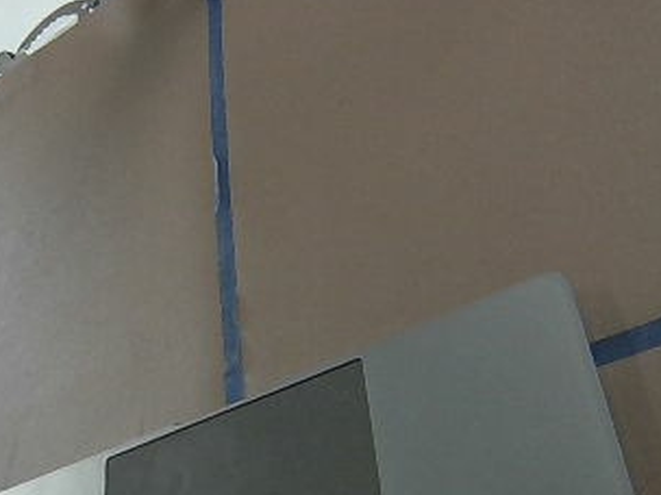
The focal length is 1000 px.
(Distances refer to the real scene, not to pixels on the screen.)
The estimated distance from point [259, 311] to point [414, 18] is 0.168 metres.
Checking point [177, 24] against point [568, 127], the one with less depth is point [568, 127].
In this image, the depth of point [414, 18] is roughly 0.516 metres.
In this image, the depth of point [46, 96] is roughly 0.684 metres.
